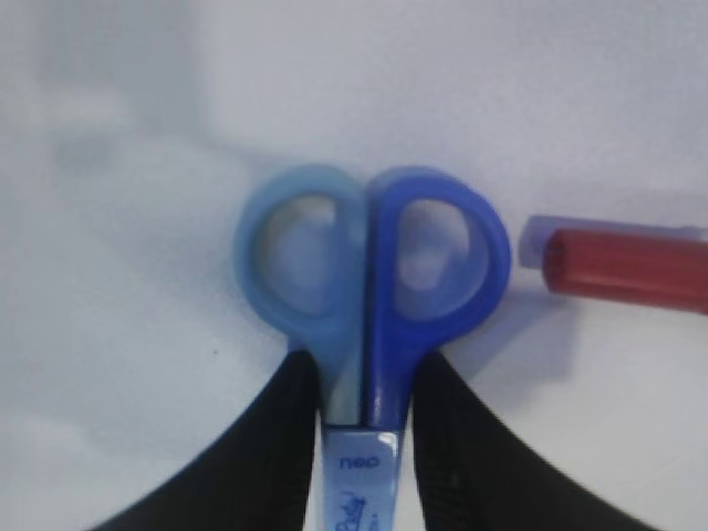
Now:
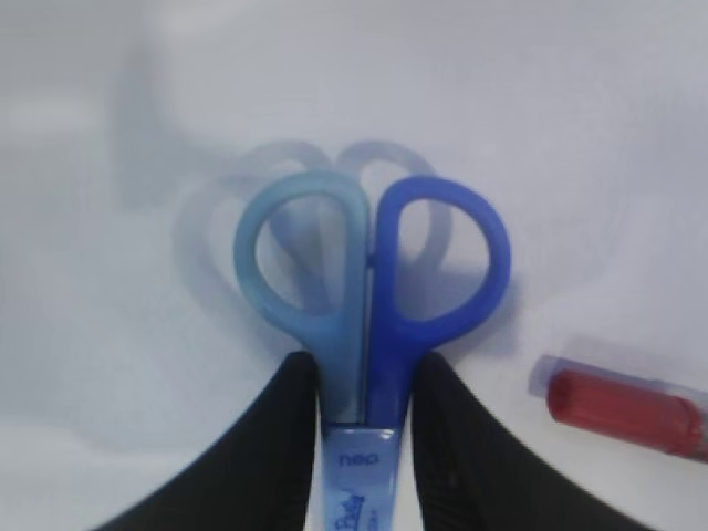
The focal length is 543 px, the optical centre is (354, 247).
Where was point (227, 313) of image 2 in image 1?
[141, 223]
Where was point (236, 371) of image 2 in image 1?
[170, 288]
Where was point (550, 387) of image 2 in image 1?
[545, 254]
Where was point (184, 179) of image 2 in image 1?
[43, 65]
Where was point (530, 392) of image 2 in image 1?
[522, 264]
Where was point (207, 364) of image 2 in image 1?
[136, 285]
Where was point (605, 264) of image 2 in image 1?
[599, 85]
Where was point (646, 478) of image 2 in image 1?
[687, 348]
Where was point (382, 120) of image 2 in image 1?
out of view
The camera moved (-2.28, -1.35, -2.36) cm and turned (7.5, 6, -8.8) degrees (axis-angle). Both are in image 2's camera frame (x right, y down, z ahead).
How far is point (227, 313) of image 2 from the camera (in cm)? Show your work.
In image 1: (141, 223)
Lens distortion: small
Corrected for the turn = (141, 223) rotated by (-7.5, -6, 8.8) degrees = (74, 256)
Parallax in x = 74 - 227 = -153 px
Pixels from centre = 74 - 354 = -280 px
Depth = (focal length · move right - pixels from centre · move ahead) / parallax = (543 · (-2.28) - (-280) · (-2.36)) / (-153) = (-1238.04 - 660.8) / (-153) = -1898.84 / (-153) = 12.4 cm
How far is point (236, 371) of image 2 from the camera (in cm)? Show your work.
In image 1: (170, 288)
Lens distortion: small
Corrected for the turn = (170, 288) rotated by (-7.5, -6, 8.8) degrees = (91, 329)
Parallax in x = 91 - 236 = -145 px
Pixels from centre = 91 - 354 = -263 px
Depth = (focal length · move right - pixels from centre · move ahead) / parallax = (543 · (-2.28) - (-263) · (-2.36)) / (-145) = (-1238.04 - 620.68) / (-145) = -1858.72 / (-145) = 12.8 cm
